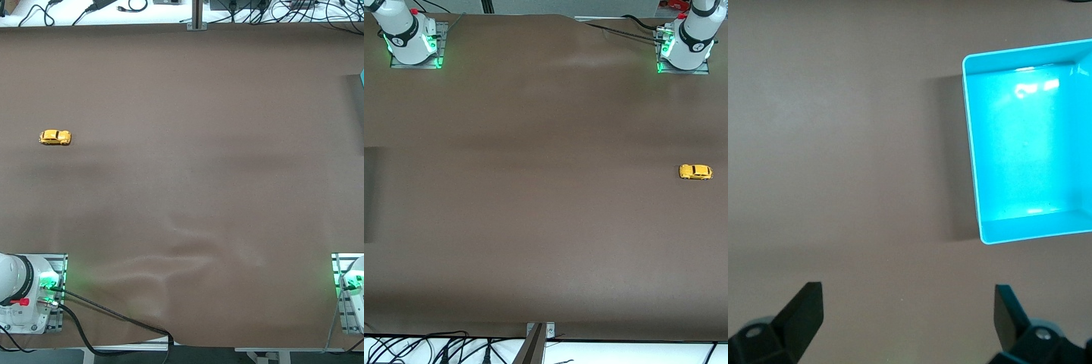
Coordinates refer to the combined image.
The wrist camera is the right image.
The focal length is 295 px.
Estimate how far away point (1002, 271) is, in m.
0.633
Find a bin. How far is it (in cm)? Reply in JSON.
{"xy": [1039, 140], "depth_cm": 58.8}
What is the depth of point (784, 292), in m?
0.641
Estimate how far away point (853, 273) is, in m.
0.634
